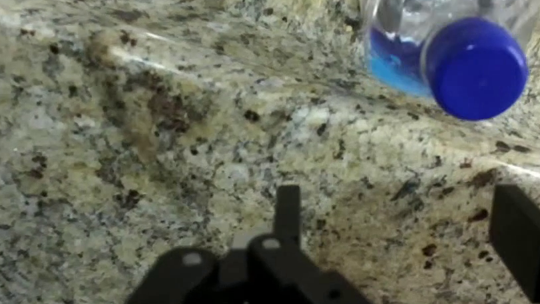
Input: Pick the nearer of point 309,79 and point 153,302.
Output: point 153,302
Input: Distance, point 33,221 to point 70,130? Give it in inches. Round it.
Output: 3
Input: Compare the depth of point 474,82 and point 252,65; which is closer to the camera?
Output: point 474,82
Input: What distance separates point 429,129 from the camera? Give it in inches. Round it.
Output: 9
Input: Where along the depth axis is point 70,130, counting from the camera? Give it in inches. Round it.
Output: 10
